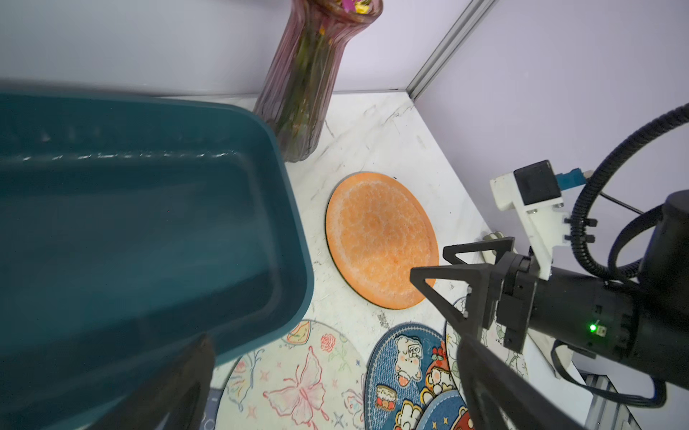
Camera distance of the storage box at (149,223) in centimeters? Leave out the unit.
25.9
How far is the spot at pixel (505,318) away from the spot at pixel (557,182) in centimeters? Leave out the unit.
11.1
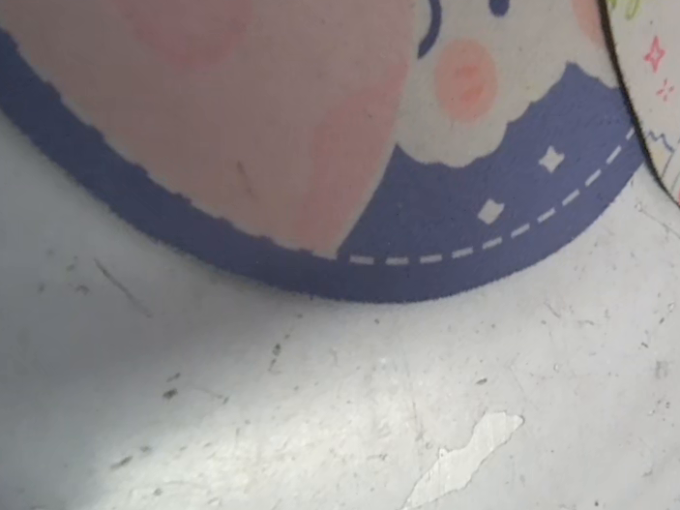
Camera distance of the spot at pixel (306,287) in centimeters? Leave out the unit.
13.1
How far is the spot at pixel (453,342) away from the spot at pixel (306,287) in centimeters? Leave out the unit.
3.7
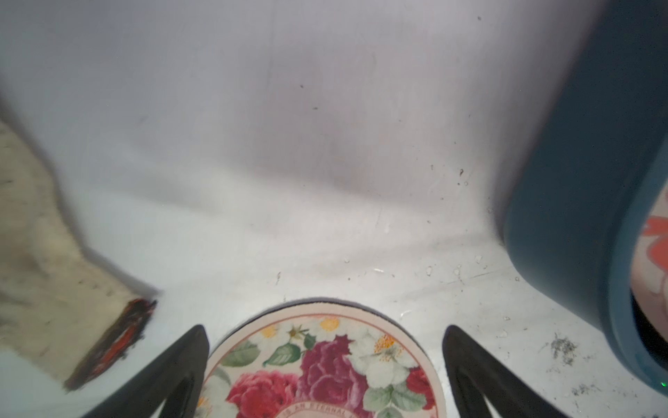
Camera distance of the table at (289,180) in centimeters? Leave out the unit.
13.9
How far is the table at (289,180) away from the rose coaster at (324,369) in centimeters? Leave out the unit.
11.7
